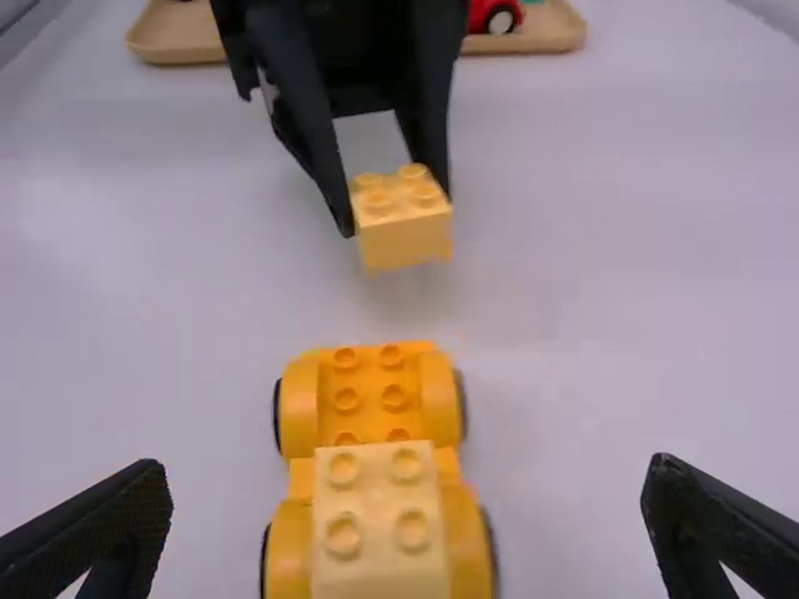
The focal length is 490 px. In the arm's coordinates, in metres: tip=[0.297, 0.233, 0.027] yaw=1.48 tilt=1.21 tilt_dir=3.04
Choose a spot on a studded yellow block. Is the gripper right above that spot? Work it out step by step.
Studded yellow block: at (401, 209)
Spot straight below the gripper: (402, 531)
Error right in the image: about -0.001 m
Error up in the image: about 0.094 m
Image right, in the arm's axes = (cos(yaw), sin(yaw)) = (cos(1.48), sin(1.48)) = (0.091, 0.996)
Image up, in the arm's axes = (-sin(yaw), cos(yaw)) = (-0.996, 0.091)
Move = error right * image right + error up * image up = -0.001 * (0.091, 0.996) + 0.094 * (-0.996, 0.091) = (-0.094, 0.008) m
New position = tip + move = (0.297, 0.233) + (-0.094, 0.008) = (0.203, 0.241) m
Distance to move = sqrt((-0.094)^2 + 0.008^2) = 0.094 m
Lined up (within 0.02 m)? 0.094 >= 0.02, so no
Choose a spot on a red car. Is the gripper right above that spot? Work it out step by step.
Red car: at (495, 18)
Spot straight below the gripper: (402, 531)
Error right in the image: about 0.078 m
Error up in the image: about 0.404 m
Image right, in the arm's axes = (cos(yaw), sin(yaw)) = (cos(1.48), sin(1.48)) = (0.091, 0.996)
Image up, in the arm's axes = (-sin(yaw), cos(yaw)) = (-0.996, 0.091)
Move = error right * image right + error up * image up = 0.078 * (0.091, 0.996) + 0.404 * (-0.996, 0.091) = (-0.395, 0.114) m
New position = tip + move = (0.297, 0.233) + (-0.395, 0.114) = (-0.098, 0.347) m
Distance to move = sqrt((-0.395)^2 + 0.114^2) = 0.411 m
Lined up (within 0.02 m)? 0.411 >= 0.02, so no
